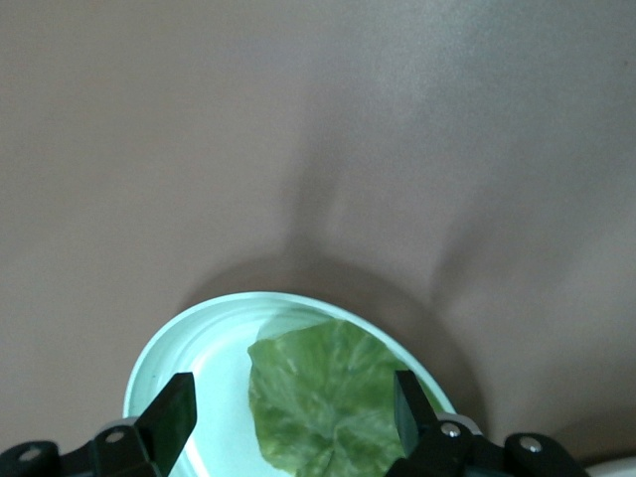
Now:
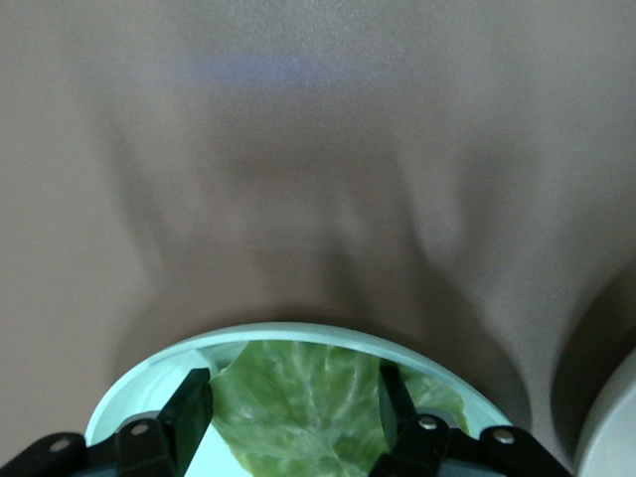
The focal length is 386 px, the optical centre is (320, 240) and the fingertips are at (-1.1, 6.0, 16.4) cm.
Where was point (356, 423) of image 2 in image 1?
[366, 417]
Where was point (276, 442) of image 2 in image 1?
[302, 401]
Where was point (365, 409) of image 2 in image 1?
[378, 408]
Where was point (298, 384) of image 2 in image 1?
[343, 369]
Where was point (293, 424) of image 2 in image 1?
[321, 396]
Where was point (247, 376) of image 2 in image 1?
[314, 342]
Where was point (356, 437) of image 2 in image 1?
[359, 431]
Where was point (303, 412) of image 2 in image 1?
[333, 391]
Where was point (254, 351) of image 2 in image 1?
[327, 329]
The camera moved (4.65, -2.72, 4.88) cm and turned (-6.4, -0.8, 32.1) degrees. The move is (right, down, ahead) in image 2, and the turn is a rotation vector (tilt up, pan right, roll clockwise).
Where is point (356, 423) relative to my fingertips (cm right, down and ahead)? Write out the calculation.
Match in image 1: (366, 417)
Lens distortion: small
Corrected for the turn = (366, 417) rotated by (6.4, 0.8, -32.1) degrees = (442, 319)
Shift in y = 319 - 423 = -104 px
Pixels from centre = 319 - 240 = 79 px
Depth = (focal length · move down - pixels from centre · move ahead) / shift = (386 · (-2.72) - 79 · 4.88) / (-104) = (-1049.92 - 385.52) / (-104) = -1435.44 / (-104) = 13.8 cm
Right of the camera = (x - centre x) · depth / focal length = (356 - 320) · 13.8 / 386 = 1.3 cm
Down from the camera = (y - centre y) · depth / focal length = (423 - 240) · 13.8 / 386 = 6.5 cm
Offset = (right, down, depth) - fingertips = (1.3, 6.5, 13.8) - (-1.1, 6.0, 16.4) = (2.4, 0.5, -2.6) cm
Between the fingers? maybe
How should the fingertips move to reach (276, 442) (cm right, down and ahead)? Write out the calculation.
Match in image 1: (302, 401)
Lens distortion: small
Corrected for the turn = (302, 401) rotated by (6.4, 0.8, -32.1) degrees = (381, 339)
Shift in x = 381 - 276 = 105 px
Pixels from centre = 381 - 320 = 61 px
Depth = (focal length · move right - pixels from centre · move ahead) / shift = (386 · 4.65 - 61 · 4.88) / 105 = (1794.9 - 297.68) / 105 = 1497.22 / 105 = 14.3 cm
Right of the camera = (x - centre x) · depth / focal length = (276 - 320) · 14.3 / 386 = -1.6 cm
Down from the camera = (y - centre y) · depth / focal length = (442 - 240) · 14.3 / 386 = 7.5 cm
Offset = (right, down, depth) - fingertips = (-1.6, 7.5, 14.3) - (-1.1, 6.0, 16.4) = (-0.5, 1.5, -2.1) cm
Between the fingers? maybe
